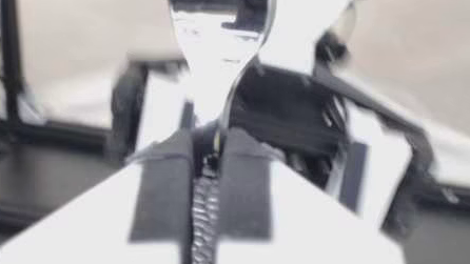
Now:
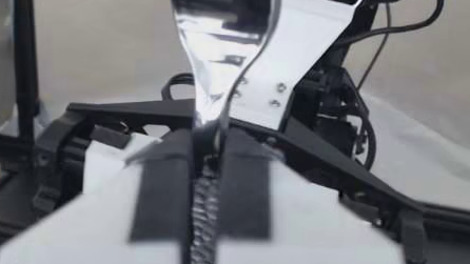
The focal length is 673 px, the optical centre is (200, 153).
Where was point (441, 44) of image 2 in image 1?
[405, 22]
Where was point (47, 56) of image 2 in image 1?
[32, 39]
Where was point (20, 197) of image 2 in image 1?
[12, 175]
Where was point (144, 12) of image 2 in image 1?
out of view
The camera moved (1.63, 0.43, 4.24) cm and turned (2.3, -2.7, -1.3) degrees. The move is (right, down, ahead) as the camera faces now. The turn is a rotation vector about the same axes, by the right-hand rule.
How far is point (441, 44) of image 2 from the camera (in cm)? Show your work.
In image 1: (405, 22)
Lens distortion: small
Corrected for the turn = (405, 22) rotated by (-2.3, 2.7, 1.3) degrees = (441, 53)
Disparity in y = 53 − 44 = 9 px, too small to triangulate
Estimated depth ≈ 83.3 cm
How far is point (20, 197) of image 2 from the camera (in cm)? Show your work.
In image 1: (12, 175)
Lens distortion: small
Corrected for the turn = (12, 175) rotated by (-2.3, 2.7, 1.3) degrees = (45, 198)
Disparity in x = 45 − 20 = 25 px
Pixels from centre = 45 − 200 = -155 px
Depth = (focal length × move right − pixels from centre × move ahead) / disparity = (673 × 1.63 − (-155) × 4.24) / 25 = (1096.99 − (-657.2)) / 25 = 1754.19 / 25 = 70.2 cm
